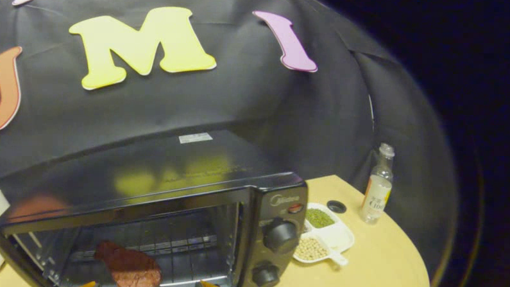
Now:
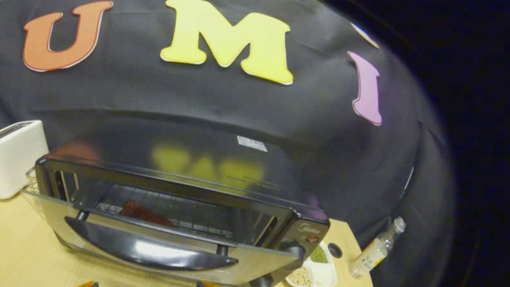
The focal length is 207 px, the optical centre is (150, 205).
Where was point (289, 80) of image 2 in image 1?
[212, 63]
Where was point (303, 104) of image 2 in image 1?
[235, 80]
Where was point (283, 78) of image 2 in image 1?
[206, 63]
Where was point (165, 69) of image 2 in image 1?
[93, 98]
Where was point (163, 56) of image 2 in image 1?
[85, 85]
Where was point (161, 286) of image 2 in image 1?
out of view
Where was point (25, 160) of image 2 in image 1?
out of view
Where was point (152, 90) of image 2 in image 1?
[87, 124]
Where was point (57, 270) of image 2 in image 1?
out of view
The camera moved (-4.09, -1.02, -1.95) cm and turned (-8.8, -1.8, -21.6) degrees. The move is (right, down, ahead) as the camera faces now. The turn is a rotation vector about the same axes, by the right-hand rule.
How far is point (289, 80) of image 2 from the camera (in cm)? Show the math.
In image 1: (212, 63)
Lens distortion: too large to triangulate
Estimated depth ≈ 35.2 cm
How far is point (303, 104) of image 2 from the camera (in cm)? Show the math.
In image 1: (235, 80)
Lens distortion: too large to triangulate
Estimated depth ≈ 37.7 cm
